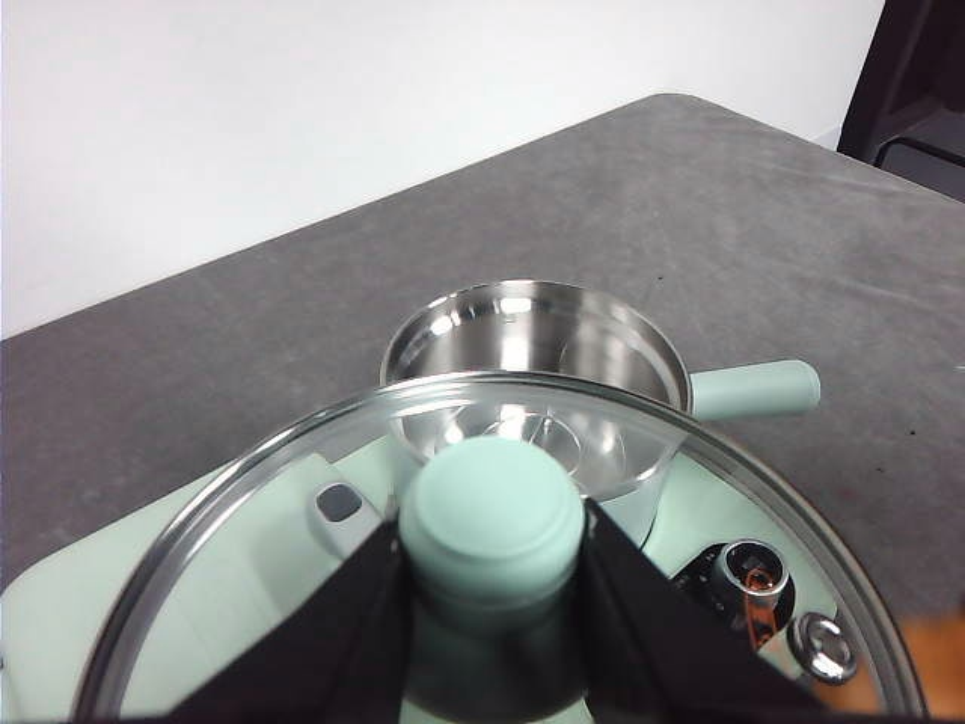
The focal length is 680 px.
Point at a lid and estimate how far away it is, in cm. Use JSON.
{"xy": [273, 527], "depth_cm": 16.0}
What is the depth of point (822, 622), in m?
0.14
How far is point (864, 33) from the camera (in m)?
1.26
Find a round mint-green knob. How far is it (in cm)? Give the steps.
Position in the image: (490, 516)
Endpoints: (400, 524), (582, 524)
Apparent size = 582 - 400 = 182 px
Physical size ~ 2.8 cm
Distance from the camera = focal length * physical size / apparent size = 680 * 2.8 / 182 = 10.5 cm
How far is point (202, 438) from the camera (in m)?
0.49
